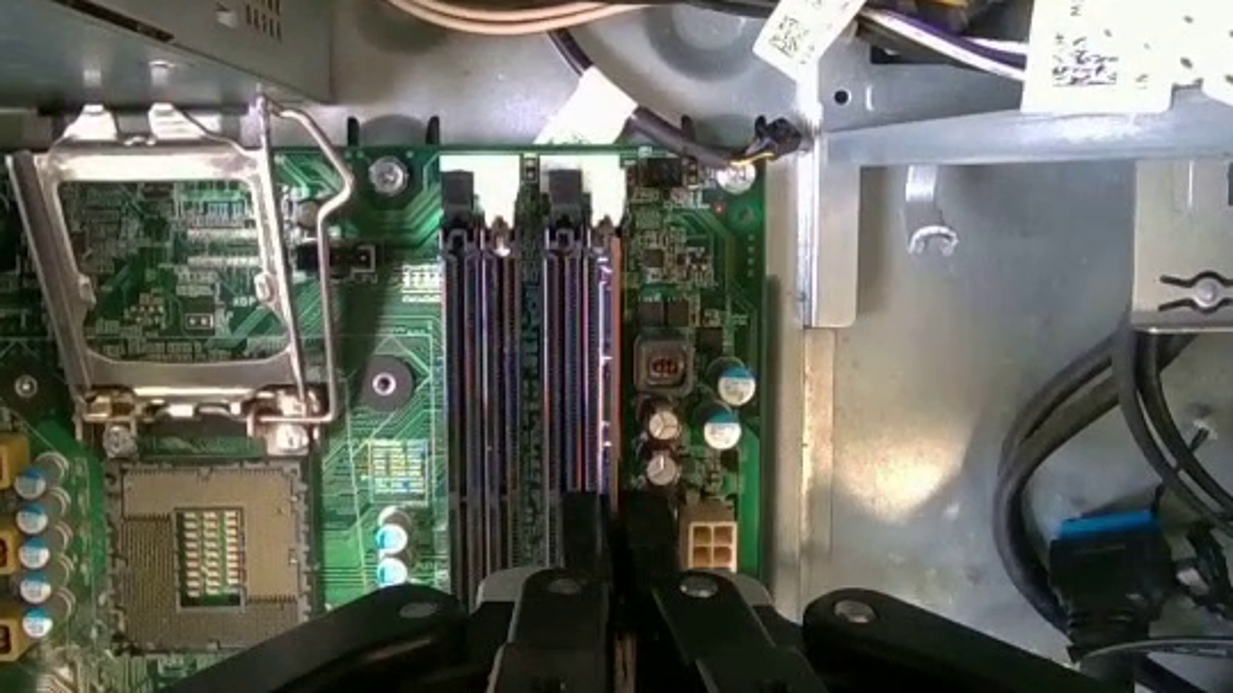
What's the distance from my viewpoint to the open processor socket (meters)?
0.192 m
the open processor socket broader than 0.06 m
no
Estimate the camera's range to the ram. [meters]
0.178 m
